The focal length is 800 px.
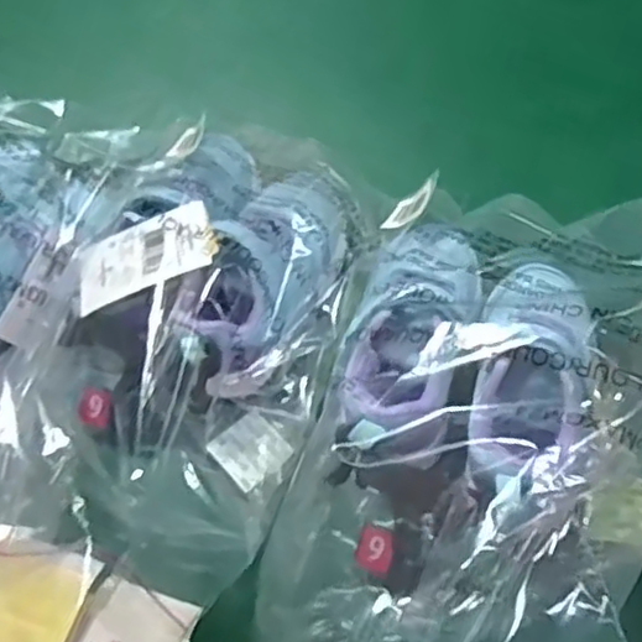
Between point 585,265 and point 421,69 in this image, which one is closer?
point 585,265

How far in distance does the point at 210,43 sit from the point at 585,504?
49.7cm

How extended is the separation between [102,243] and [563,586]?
0.31 metres

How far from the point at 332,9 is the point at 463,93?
0.15 meters

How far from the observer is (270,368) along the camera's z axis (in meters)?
0.45

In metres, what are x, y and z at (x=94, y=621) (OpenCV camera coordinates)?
(-0.104, 0.140, 0.393)

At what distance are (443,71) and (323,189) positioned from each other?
7.70 inches

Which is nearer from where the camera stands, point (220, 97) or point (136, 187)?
point (136, 187)

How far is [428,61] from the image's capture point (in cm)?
62.7

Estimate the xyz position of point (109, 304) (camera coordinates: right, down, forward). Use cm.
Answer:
(-11.3, -0.9, 44.9)

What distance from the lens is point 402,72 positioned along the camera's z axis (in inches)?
24.75

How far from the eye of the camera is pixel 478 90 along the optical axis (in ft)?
2.00

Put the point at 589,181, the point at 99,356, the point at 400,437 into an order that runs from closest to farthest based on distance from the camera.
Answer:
the point at 400,437 < the point at 99,356 < the point at 589,181

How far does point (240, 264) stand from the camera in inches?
16.70

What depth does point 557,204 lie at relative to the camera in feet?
1.84

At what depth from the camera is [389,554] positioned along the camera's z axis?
0.41 m

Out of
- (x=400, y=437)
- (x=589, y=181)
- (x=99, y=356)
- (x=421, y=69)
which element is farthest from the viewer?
(x=421, y=69)

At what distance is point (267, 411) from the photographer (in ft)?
1.53

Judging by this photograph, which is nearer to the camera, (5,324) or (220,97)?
(5,324)

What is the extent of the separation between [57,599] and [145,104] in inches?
15.63

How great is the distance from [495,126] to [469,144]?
2.6 cm

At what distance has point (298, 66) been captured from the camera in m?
0.65

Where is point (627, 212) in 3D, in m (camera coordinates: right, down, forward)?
(0.177, -0.063, 0.442)
